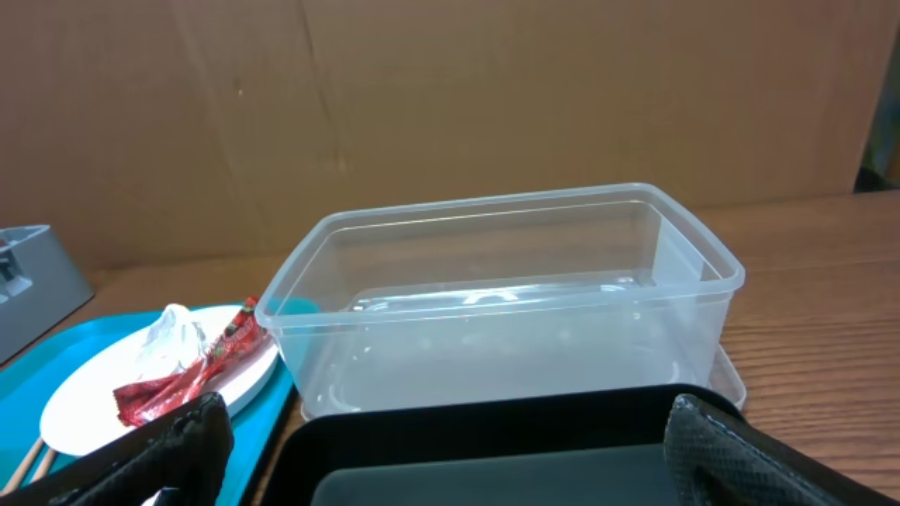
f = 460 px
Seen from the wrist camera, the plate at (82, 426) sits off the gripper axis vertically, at 20.3 cm down.
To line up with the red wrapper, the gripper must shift left.
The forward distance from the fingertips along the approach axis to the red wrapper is 20.1 cm.
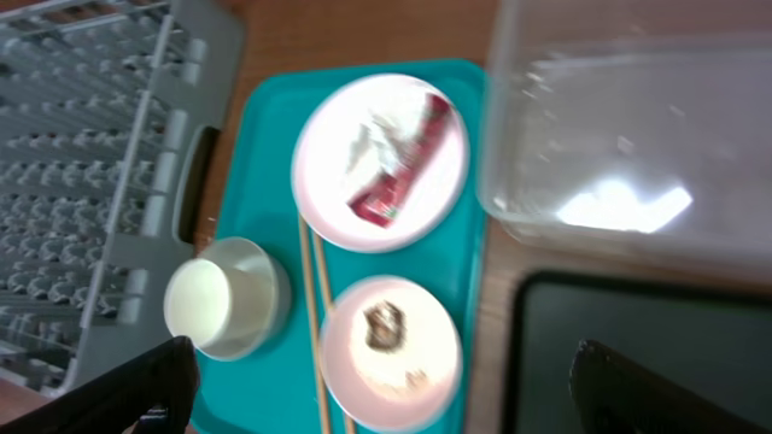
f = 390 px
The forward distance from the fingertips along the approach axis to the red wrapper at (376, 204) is 28.2 cm.
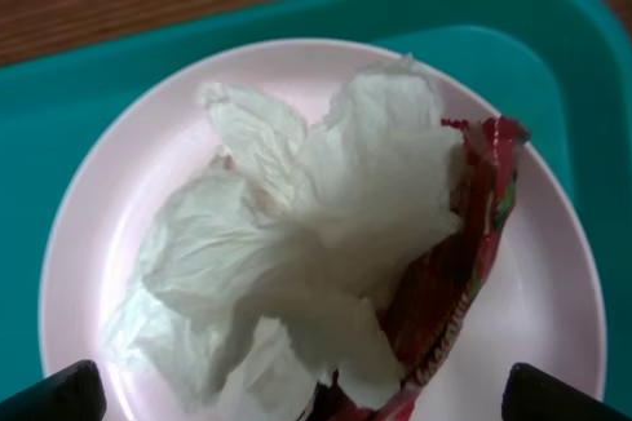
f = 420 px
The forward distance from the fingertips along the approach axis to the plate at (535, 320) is 3.7 cm.
